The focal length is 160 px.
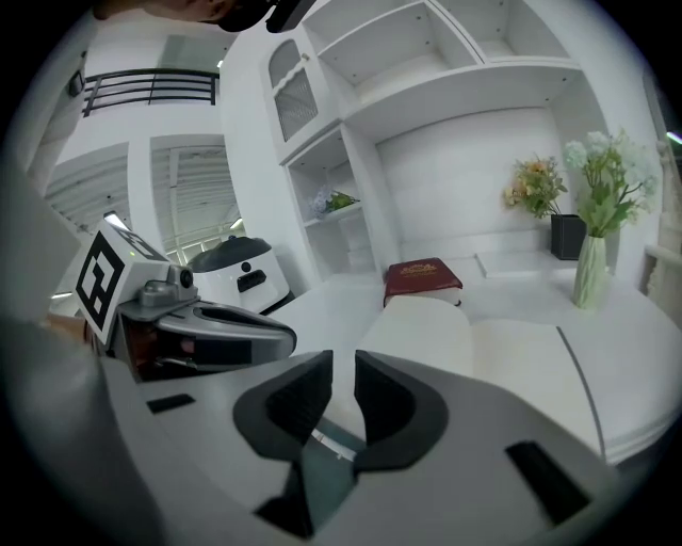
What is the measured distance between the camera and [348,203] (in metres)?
0.54

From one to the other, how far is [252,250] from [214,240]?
168.34 inches

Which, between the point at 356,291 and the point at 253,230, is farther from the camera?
the point at 253,230

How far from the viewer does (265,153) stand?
89.0cm

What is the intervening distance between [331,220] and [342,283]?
0.25 m

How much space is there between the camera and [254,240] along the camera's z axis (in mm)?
854

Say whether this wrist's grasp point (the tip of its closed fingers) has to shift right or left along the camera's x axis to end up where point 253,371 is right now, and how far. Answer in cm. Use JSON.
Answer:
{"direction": "left", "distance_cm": 3.7}

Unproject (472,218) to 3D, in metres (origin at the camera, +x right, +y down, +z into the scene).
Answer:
(0.453, -0.193, 0.463)

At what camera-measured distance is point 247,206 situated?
1246 millimetres

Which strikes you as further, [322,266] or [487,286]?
[322,266]

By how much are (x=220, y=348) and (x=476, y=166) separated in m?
0.74

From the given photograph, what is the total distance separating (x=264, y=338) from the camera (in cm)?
10.8

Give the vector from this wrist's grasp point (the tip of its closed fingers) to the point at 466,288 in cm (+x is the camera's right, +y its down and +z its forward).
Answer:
(29.6, -1.5, 22.1)

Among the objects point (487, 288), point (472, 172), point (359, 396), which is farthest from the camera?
point (472, 172)

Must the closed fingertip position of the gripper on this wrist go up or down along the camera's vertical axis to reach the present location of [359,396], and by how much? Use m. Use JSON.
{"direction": "down", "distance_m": 0.033}

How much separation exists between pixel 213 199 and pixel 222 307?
4.20 meters

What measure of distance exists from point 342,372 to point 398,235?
54.8cm

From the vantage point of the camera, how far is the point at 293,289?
123.5cm

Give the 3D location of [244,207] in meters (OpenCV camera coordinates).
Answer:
(-0.923, -0.603, 1.287)

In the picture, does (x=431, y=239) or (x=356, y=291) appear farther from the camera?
(x=431, y=239)

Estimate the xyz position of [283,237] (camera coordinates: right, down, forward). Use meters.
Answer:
(-0.423, -0.248, 1.071)

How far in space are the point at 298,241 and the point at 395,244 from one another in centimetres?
64.0

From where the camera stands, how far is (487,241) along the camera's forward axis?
0.45m

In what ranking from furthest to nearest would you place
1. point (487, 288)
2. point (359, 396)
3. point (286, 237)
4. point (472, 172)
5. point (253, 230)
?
point (253, 230), point (286, 237), point (472, 172), point (487, 288), point (359, 396)

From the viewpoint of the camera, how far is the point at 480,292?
0.965 ft

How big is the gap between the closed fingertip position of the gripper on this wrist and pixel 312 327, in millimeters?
285

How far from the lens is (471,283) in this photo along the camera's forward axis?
34.0 centimetres
